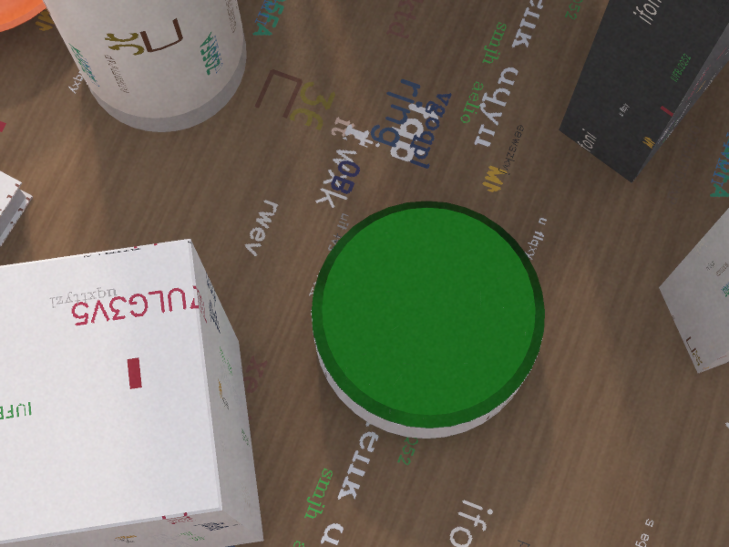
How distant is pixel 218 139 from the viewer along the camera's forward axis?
505 mm

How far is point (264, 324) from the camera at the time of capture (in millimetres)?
485

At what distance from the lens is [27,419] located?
1.108 feet

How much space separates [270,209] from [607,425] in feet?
0.512

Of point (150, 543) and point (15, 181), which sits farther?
point (15, 181)

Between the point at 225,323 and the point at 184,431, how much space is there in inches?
3.89

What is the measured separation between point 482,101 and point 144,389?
0.225 metres

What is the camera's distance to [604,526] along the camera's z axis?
1.522 feet

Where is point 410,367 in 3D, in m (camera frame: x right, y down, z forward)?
(0.016, 0.034, 0.445)

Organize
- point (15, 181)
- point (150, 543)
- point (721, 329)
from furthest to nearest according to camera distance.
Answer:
point (15, 181), point (721, 329), point (150, 543)

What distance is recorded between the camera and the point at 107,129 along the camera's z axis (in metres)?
0.507

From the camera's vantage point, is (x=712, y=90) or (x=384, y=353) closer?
(x=384, y=353)

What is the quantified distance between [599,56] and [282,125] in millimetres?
137

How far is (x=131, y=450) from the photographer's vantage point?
13.20 inches

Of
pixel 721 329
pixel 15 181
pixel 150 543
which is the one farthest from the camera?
pixel 15 181

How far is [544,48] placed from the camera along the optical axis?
20.30 inches

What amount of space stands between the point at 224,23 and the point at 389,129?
0.085 meters

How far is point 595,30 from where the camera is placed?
1.699 feet

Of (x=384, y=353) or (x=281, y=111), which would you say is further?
(x=281, y=111)

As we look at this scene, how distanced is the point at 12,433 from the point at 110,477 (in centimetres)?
3.0

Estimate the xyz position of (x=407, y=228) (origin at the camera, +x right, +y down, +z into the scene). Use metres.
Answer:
(0.016, -0.017, 0.458)

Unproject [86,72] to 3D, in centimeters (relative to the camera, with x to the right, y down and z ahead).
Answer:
(-10.5, -7.6, 47.2)

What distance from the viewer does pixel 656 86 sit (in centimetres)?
42.3
